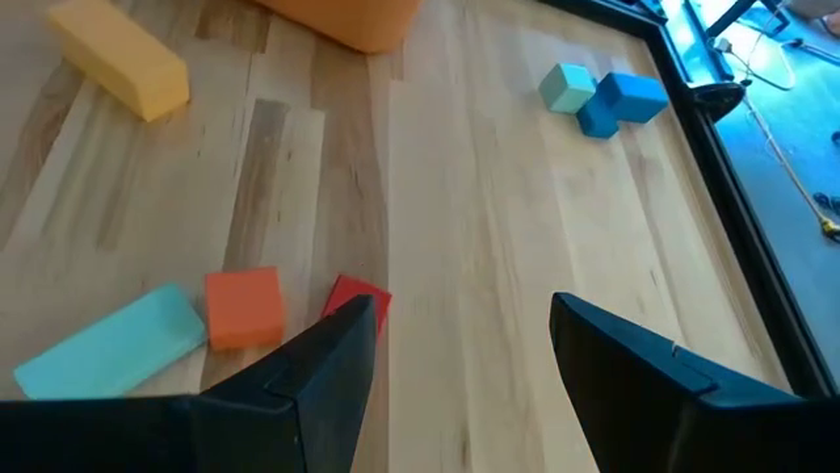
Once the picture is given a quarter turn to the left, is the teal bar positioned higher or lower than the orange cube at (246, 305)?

lower

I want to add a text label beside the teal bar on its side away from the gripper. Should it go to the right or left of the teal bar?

left

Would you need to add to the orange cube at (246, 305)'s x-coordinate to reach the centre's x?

yes

